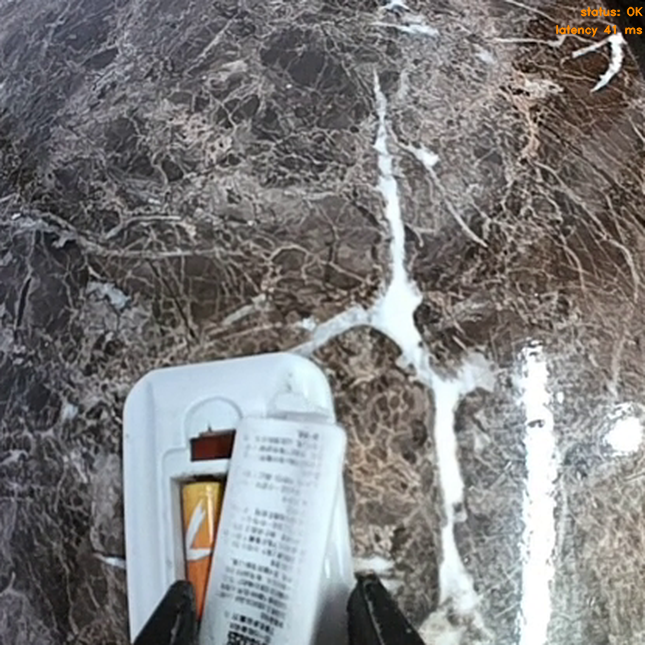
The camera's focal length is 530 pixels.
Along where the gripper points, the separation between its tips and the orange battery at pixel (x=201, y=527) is 0.6in.
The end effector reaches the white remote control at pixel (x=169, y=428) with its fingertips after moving 0.9in left, 0.7in up and 1.3in forward.
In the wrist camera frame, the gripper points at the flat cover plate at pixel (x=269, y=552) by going up.
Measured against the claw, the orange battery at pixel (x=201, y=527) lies left.
